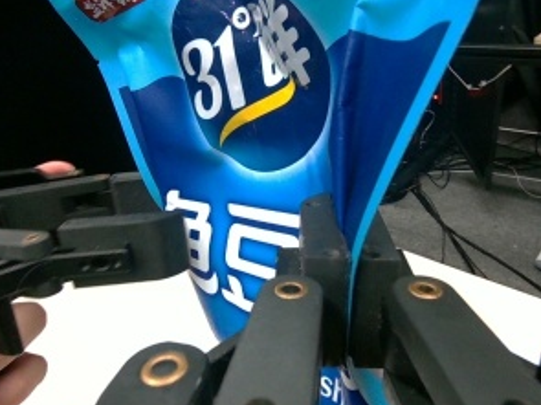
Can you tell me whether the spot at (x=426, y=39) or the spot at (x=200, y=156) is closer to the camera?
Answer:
The spot at (x=426, y=39) is closer to the camera.
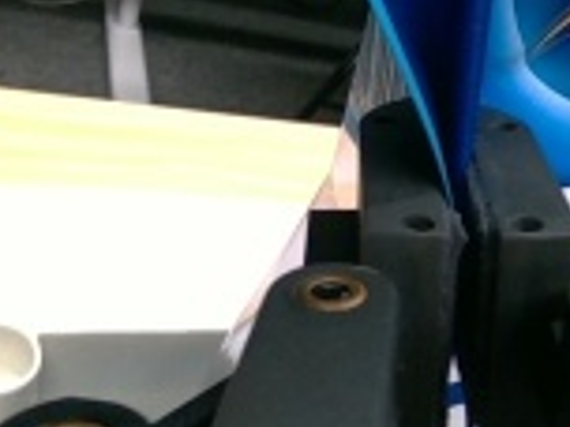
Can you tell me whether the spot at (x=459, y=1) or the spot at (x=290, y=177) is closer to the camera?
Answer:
The spot at (x=459, y=1) is closer to the camera.
